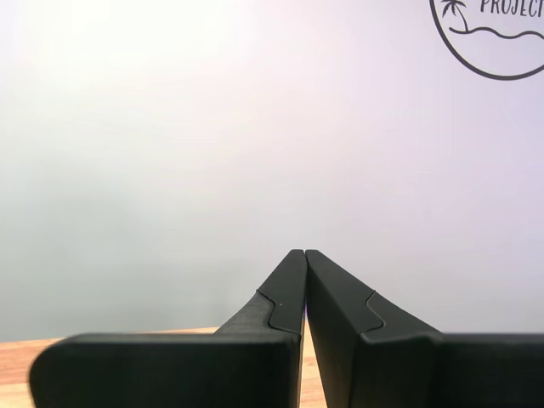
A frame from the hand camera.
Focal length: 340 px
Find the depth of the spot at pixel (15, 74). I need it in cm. 85.0 cm
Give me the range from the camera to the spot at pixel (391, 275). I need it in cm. 112.2 cm
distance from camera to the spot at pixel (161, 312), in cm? 103.4 cm
